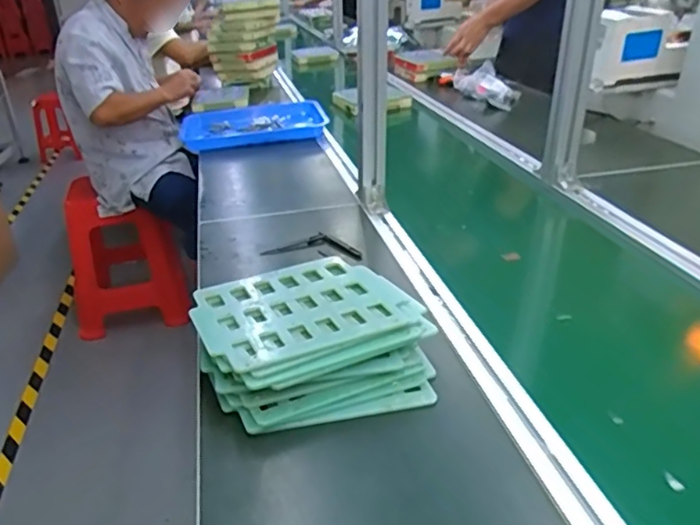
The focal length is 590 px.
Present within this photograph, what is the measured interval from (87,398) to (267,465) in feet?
4.686

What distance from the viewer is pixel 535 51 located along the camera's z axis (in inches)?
84.36

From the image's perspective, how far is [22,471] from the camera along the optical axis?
1.465m

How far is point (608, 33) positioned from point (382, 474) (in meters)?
1.222

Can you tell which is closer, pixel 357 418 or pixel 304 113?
pixel 357 418

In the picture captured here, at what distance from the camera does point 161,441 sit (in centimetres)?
154.5

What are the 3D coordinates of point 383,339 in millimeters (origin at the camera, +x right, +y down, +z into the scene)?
(33, 82, 639)

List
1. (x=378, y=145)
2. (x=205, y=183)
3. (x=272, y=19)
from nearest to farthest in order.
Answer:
(x=378, y=145) → (x=205, y=183) → (x=272, y=19)

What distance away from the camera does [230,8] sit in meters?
2.028

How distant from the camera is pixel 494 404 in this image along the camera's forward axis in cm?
61.6

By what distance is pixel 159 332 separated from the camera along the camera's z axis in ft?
6.649

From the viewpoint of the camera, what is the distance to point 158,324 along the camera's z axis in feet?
6.708

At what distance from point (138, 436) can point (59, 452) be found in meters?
0.220

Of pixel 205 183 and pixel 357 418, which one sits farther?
pixel 205 183

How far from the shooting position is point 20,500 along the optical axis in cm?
135.0

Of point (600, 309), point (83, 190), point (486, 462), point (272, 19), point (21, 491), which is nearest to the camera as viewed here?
point (486, 462)

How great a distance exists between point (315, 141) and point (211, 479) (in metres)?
1.089

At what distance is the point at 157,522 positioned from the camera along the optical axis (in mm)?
1273

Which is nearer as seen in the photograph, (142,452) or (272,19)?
(142,452)

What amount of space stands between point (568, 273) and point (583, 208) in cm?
60.9

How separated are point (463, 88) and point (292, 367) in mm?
1377

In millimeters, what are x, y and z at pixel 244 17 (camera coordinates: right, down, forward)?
(-367, -833, 2039)

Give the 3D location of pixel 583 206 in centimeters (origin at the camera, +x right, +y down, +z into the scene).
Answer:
(38.8, -9.3, 110.1)
